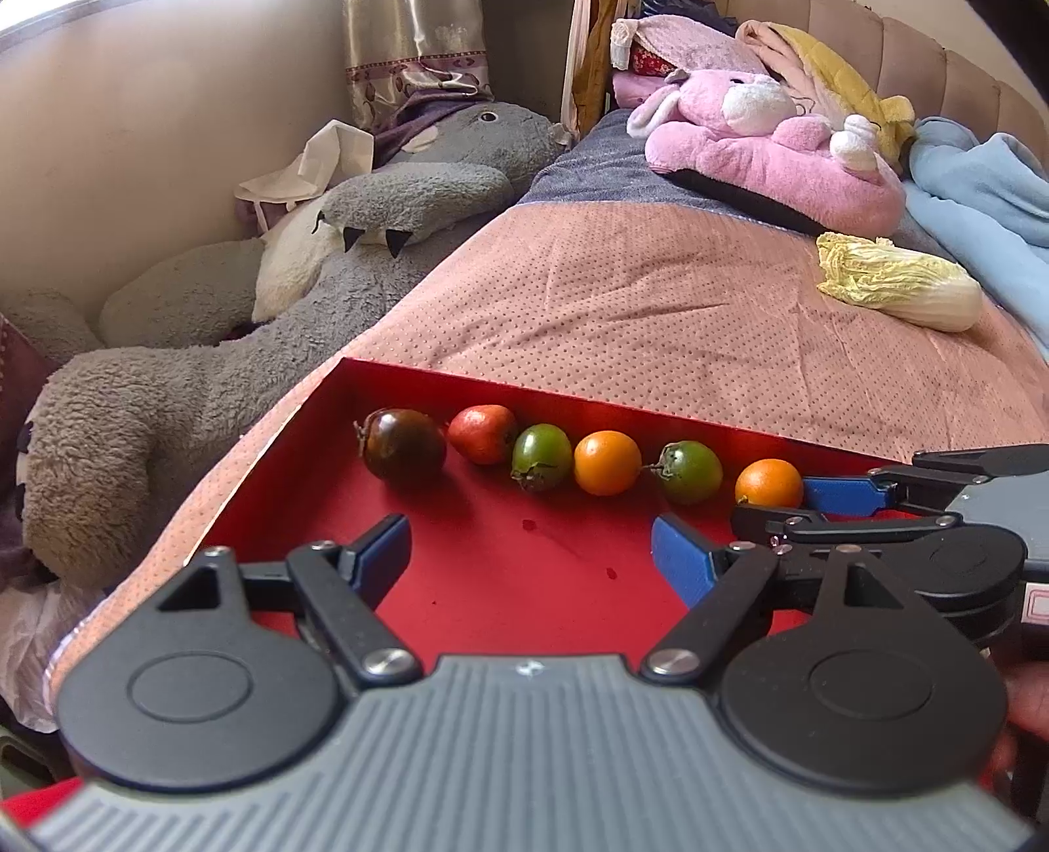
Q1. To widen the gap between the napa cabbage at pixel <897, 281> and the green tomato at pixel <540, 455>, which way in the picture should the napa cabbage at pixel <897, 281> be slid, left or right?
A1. right

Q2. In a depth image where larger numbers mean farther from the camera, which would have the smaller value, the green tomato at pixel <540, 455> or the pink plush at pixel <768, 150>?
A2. the green tomato

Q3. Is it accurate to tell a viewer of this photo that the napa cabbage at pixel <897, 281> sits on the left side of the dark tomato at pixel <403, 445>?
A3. no

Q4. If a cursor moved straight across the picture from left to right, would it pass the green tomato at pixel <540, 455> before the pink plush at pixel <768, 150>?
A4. yes

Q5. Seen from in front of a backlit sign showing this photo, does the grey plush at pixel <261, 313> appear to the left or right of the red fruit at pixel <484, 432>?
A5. left

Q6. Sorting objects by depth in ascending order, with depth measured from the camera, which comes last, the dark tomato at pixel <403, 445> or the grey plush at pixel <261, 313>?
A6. the grey plush

